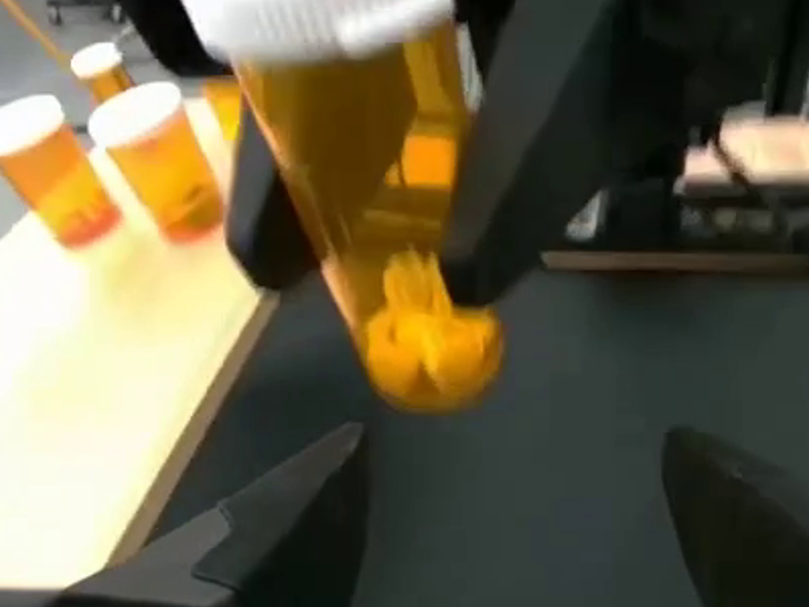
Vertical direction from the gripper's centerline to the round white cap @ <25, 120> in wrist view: up
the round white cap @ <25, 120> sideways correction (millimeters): left by 229
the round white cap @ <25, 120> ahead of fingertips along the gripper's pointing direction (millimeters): 252
